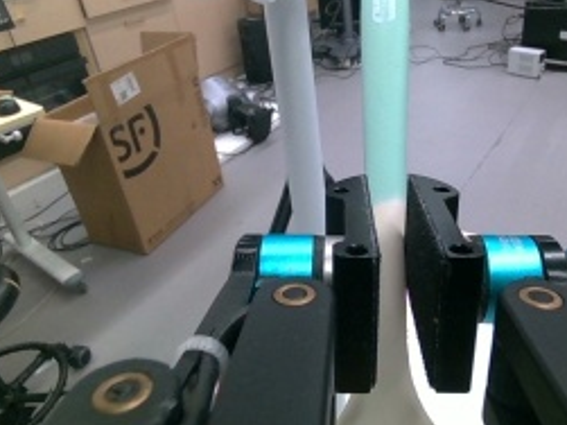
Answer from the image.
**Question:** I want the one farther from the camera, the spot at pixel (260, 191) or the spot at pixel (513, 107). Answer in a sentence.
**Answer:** The spot at pixel (513, 107) is the more distant one.

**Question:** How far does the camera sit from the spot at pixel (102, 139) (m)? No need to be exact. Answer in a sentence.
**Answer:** It's roughly 1.7 meters from the lens.

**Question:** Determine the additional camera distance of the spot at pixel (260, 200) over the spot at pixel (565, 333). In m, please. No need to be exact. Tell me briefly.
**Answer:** 2.1 meters.

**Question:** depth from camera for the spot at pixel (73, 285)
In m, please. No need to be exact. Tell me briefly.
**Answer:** Looks like 1.8 meters.

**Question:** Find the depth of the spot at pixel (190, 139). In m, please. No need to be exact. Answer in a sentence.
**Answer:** It's about 2.0 meters away.

